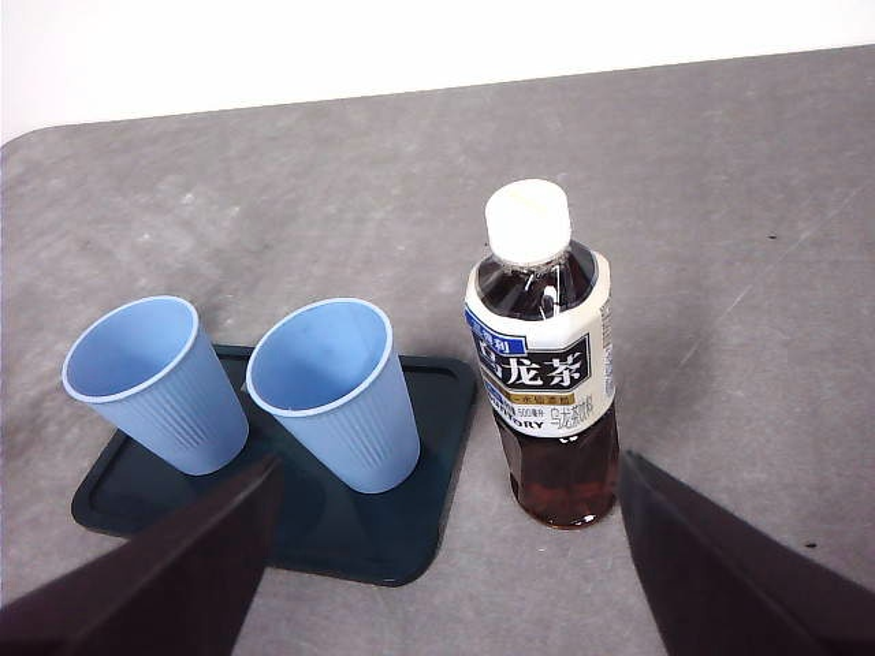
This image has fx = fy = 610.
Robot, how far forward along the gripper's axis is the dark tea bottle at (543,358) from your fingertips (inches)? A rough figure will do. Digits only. 5
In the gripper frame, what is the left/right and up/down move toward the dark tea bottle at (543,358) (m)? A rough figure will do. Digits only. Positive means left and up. (-0.04, -0.03)
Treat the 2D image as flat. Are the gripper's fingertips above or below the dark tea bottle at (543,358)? below
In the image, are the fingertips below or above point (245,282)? below
